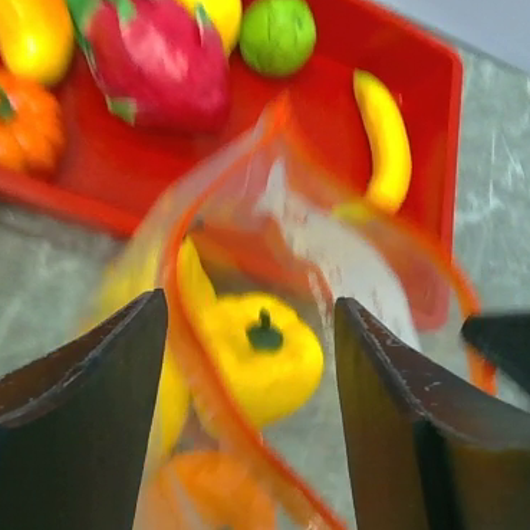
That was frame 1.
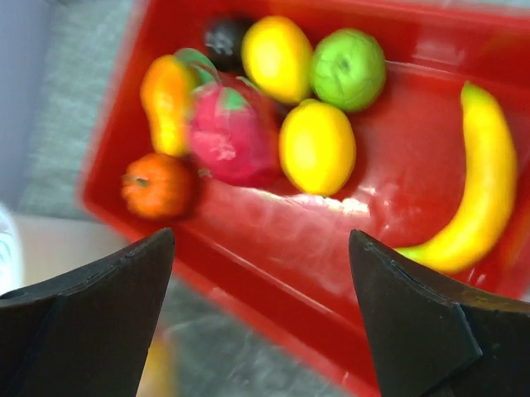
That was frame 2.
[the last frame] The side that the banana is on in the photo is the right.
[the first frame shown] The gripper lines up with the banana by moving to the right.
